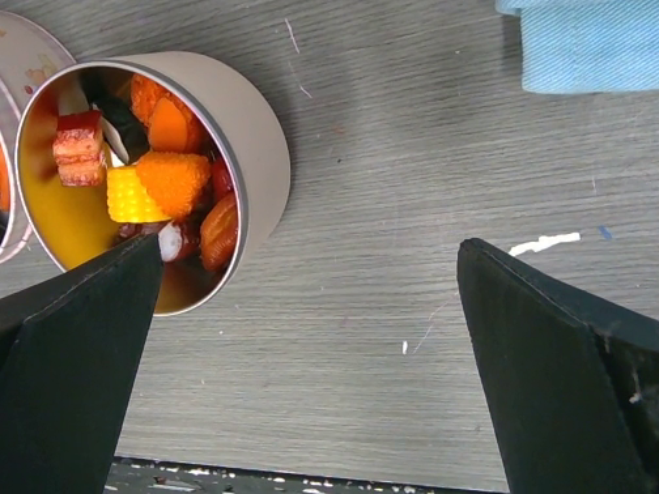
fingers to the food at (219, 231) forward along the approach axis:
2.0 inches
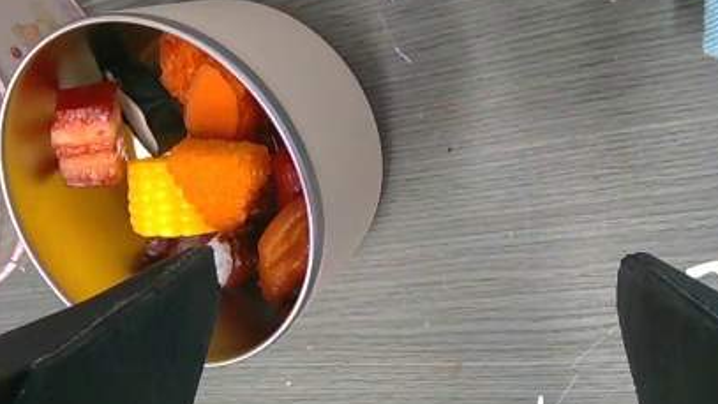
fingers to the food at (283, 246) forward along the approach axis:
1.8 inches
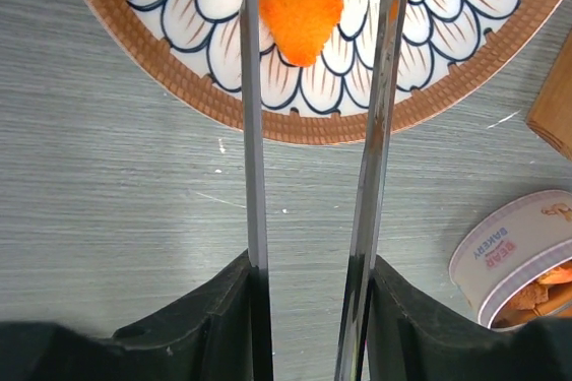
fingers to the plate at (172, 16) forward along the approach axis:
2.8 inches
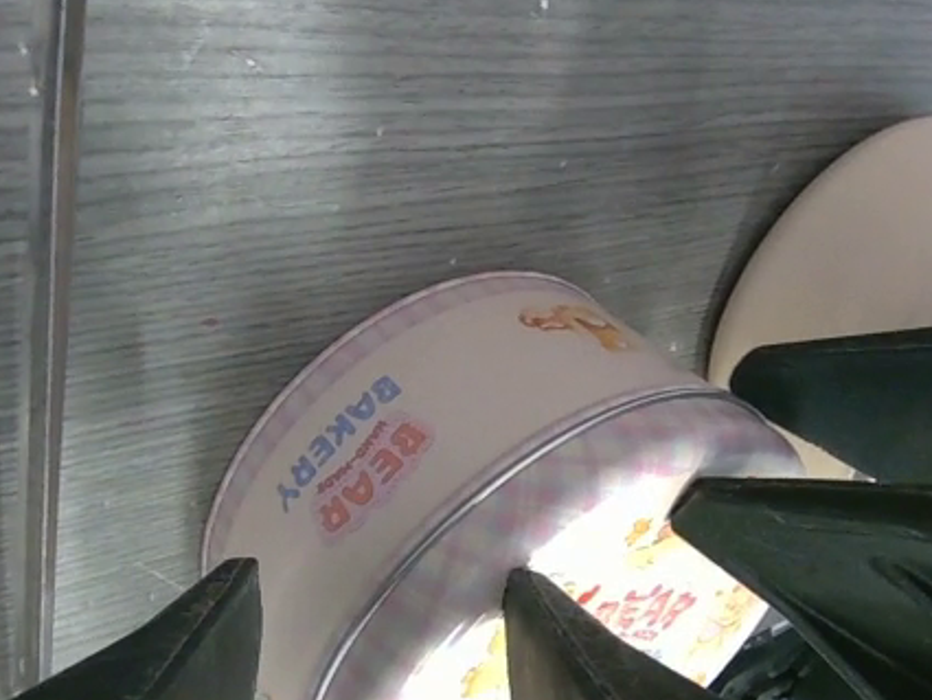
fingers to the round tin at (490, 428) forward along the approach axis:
1.1 inches
